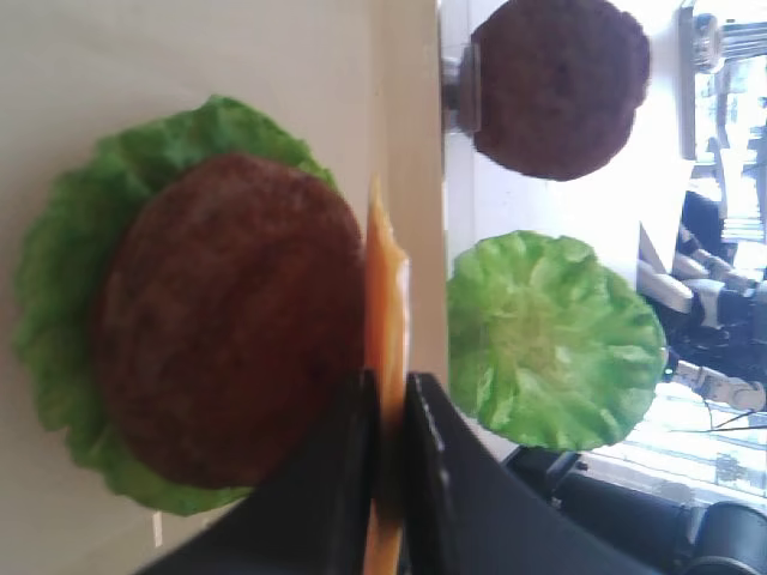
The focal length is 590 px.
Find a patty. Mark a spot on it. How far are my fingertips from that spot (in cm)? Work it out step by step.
Where the fingertips would meet: at (390, 397), depth ≈ 12.1 cm
Patty: at (230, 314), depth ≈ 14.4 cm
Forward = object depth - fingertip depth = 14.4 - 12.1 = 2.3 cm
Right of the fingertips ≈ -3.9 cm
Down from the fingertips ≈ -1.5 cm
Total distance = sqrt(forward^2 + right^2 + down^2) = sqrt(2.3^2 + (-3.9)^2 + (-1.5)^2) = 4.8 cm
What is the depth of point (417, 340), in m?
0.279
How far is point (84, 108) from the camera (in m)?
0.159
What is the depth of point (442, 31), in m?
0.259
